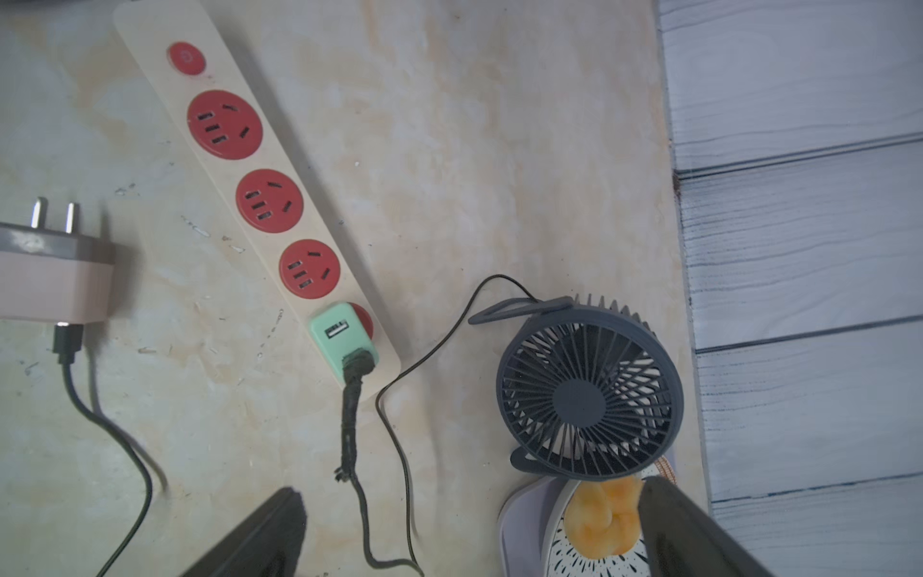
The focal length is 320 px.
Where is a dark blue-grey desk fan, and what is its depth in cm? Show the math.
Location: (589, 385)
Opposite edges: (500, 407), (668, 357)
Apparent size = √((668 − 500)² + (407 − 357)²) = 175 px
Physical size ≈ 12.4 cm
Distance = focal length × physical size ÷ apparent size = 320 × 12.4 ÷ 175 = 22.7 cm
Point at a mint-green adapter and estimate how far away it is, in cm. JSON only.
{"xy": [342, 337], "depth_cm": 18.0}
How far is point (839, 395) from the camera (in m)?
0.349
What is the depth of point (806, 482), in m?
0.382
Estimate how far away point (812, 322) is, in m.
0.356
